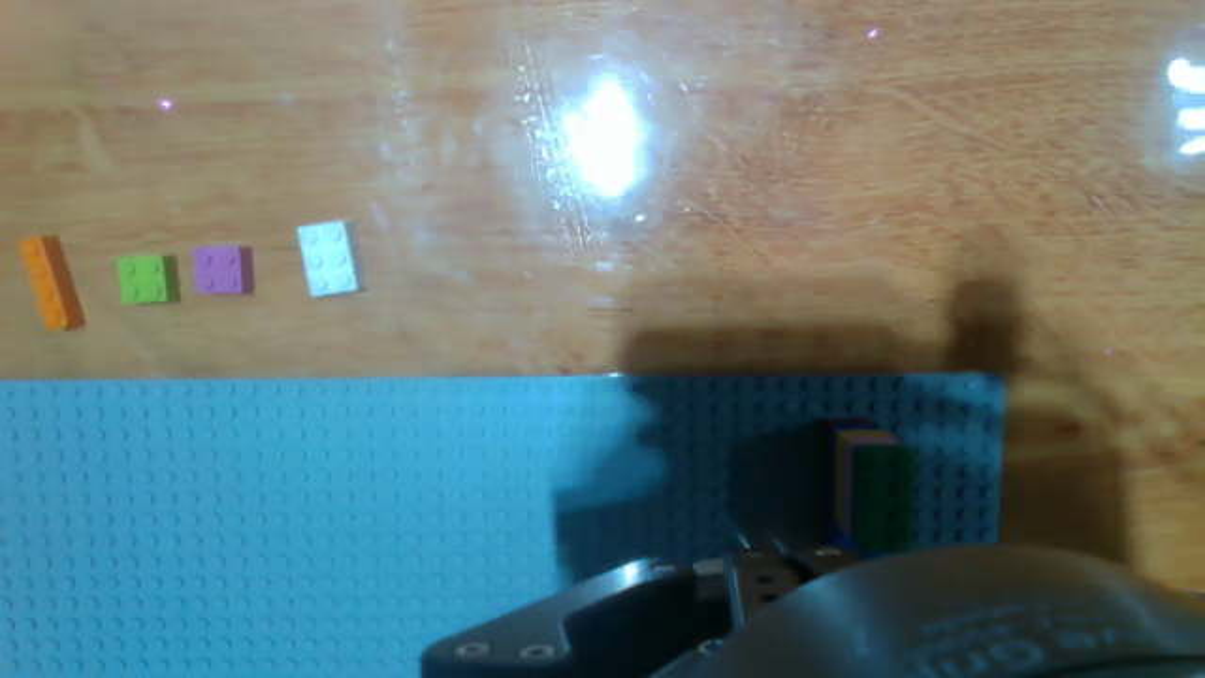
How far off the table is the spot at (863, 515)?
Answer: about 45 mm
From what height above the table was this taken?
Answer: about 302 mm
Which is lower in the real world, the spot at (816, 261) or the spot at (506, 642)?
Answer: the spot at (816, 261)
